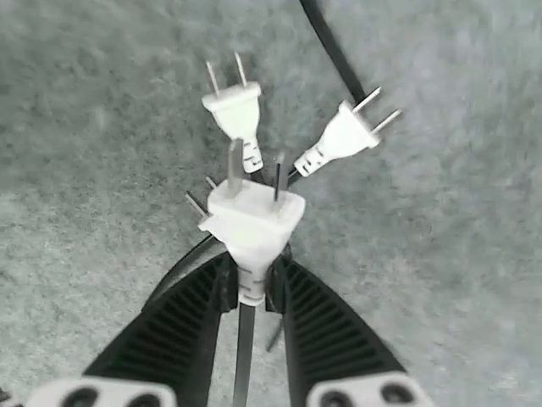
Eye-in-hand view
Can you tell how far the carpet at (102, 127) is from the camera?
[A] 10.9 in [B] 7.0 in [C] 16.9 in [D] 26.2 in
B
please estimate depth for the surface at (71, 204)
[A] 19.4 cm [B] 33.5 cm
A
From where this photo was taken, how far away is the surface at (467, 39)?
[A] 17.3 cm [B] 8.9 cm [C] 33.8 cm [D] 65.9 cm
A
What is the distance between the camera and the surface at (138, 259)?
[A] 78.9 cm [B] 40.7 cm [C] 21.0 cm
C
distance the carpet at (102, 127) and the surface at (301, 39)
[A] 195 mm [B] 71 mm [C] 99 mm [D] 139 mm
C
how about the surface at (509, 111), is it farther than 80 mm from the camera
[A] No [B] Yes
B
